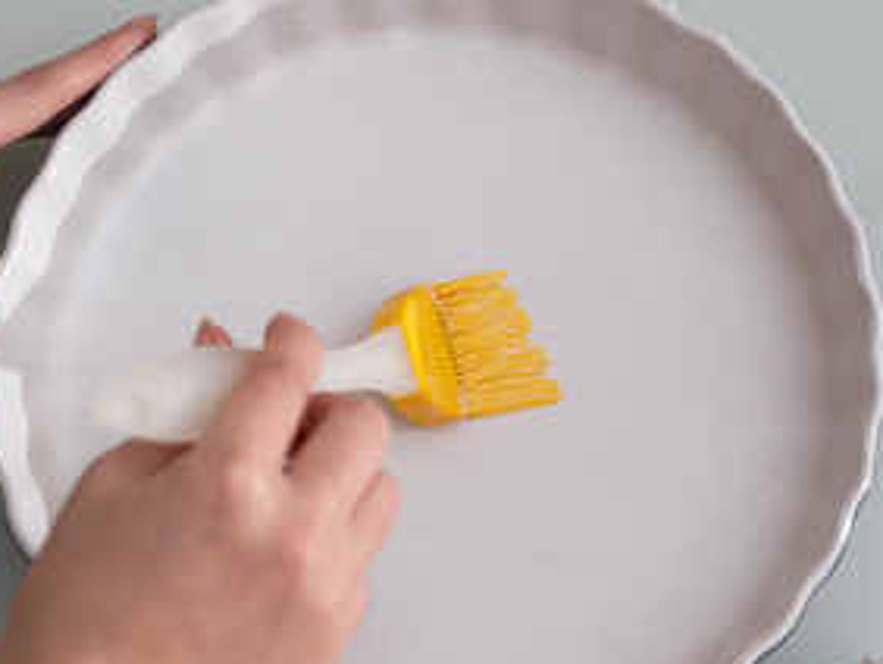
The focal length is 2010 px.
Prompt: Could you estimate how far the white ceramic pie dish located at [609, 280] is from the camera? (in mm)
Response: about 670 millimeters

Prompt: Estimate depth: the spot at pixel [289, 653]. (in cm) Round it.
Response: about 52 centimeters

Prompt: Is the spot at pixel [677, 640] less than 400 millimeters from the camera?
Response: nope

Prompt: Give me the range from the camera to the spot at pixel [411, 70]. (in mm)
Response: about 688 millimeters

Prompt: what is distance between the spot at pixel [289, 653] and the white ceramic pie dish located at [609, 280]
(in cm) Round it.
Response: about 20 centimeters

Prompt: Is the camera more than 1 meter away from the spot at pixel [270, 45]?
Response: nope

